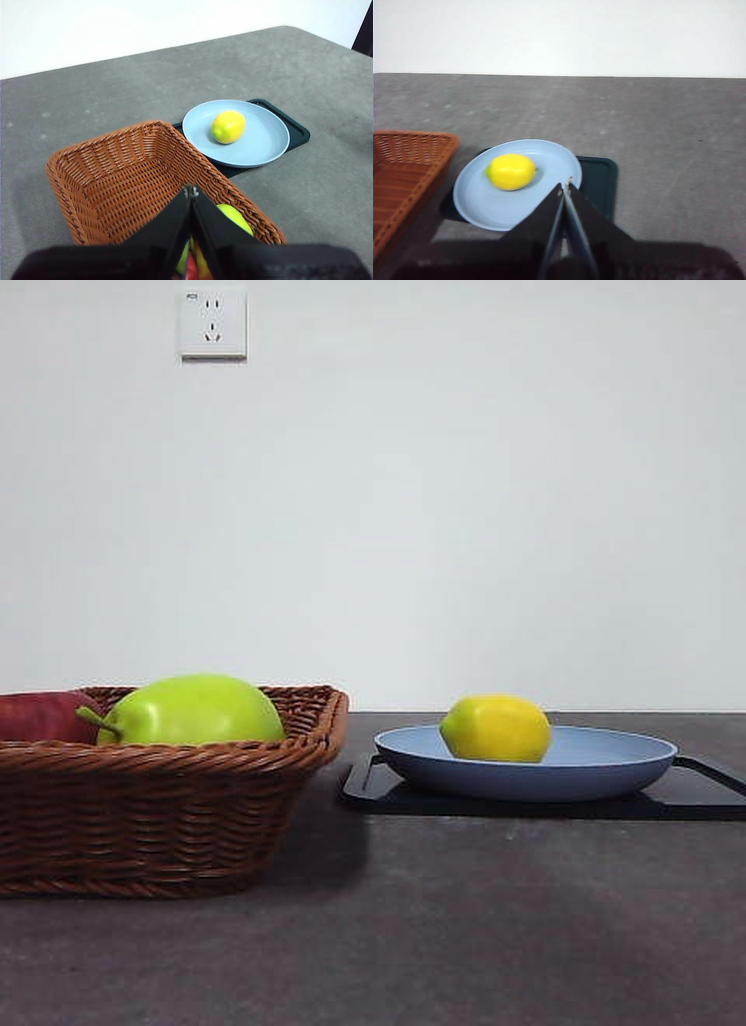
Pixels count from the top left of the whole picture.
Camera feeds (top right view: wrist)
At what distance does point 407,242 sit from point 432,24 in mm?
652

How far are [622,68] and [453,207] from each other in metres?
0.574

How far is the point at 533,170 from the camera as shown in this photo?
41.7 cm

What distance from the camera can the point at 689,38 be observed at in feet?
2.223

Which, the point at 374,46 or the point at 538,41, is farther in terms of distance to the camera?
the point at 374,46

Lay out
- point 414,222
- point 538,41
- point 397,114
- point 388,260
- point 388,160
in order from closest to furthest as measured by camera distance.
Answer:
point 388,260
point 414,222
point 388,160
point 397,114
point 538,41

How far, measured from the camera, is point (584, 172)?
460 millimetres

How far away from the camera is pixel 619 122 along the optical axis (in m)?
0.581

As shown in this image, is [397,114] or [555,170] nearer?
[555,170]

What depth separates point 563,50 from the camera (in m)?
0.754

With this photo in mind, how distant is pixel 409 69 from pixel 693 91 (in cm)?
87.7

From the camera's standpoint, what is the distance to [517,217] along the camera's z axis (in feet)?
1.256

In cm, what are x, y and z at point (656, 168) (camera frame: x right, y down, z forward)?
(16.2, 5.1, 46.1)

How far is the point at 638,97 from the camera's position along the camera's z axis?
0.664 m

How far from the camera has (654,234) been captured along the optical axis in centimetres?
36.1

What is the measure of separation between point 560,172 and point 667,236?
0.187 m

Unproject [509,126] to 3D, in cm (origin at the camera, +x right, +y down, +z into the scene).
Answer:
(-12.3, -2.8, 59.5)
